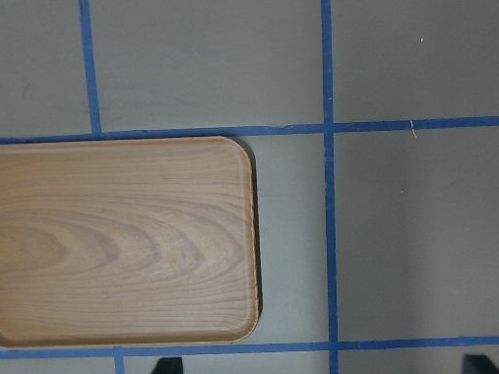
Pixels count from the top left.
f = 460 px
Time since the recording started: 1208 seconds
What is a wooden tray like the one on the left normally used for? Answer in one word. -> Serving
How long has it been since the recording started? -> It has been 1208 seconds since the recording started.
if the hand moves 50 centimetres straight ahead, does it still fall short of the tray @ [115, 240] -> No
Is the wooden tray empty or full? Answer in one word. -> Empty
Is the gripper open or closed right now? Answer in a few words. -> It is open.
